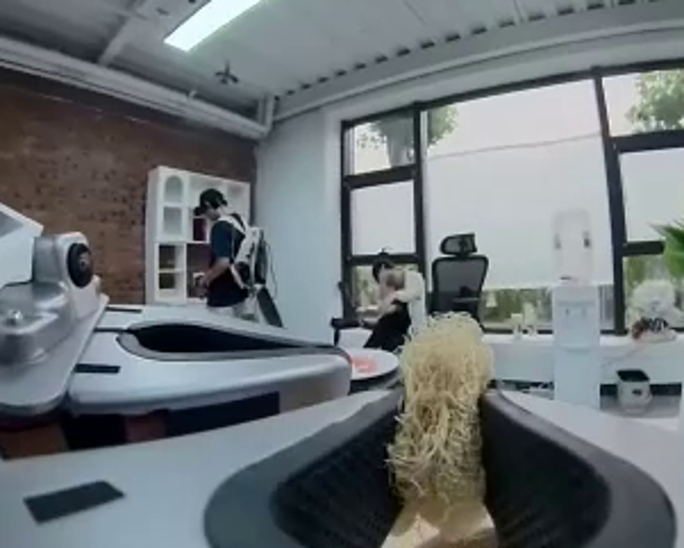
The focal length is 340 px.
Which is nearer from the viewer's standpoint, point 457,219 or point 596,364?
point 596,364

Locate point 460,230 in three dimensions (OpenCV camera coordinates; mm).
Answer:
(1022, -370, 2867)

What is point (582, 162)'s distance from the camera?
7.009 feet

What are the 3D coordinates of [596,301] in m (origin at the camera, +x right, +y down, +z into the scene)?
(1.500, 0.214, 1.692)

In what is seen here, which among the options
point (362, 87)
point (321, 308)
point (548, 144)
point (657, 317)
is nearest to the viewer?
point (657, 317)

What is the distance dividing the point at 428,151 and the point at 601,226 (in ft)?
5.581

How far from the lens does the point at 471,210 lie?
278.5 cm

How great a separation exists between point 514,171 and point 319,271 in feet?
6.884

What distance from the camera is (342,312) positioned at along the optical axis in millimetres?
3526

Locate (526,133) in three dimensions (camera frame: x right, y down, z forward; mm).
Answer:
(1497, -1180, 2411)

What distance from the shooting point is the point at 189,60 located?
2.810 metres

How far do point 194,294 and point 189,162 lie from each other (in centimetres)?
129.7

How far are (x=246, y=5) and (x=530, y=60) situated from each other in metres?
2.066

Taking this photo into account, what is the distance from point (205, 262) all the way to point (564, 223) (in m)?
3.092

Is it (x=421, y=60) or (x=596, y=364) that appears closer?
(x=596, y=364)

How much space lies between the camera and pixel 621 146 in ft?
6.235

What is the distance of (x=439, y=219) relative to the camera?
2.972 meters

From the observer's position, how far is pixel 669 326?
1670mm

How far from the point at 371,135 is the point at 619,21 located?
2504 mm

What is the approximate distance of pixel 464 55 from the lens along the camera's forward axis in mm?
2278

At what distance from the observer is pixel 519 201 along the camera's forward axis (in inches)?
99.05

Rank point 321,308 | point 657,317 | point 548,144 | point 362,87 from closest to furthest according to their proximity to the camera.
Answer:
point 657,317 < point 548,144 < point 362,87 < point 321,308

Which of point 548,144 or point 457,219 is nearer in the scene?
point 548,144
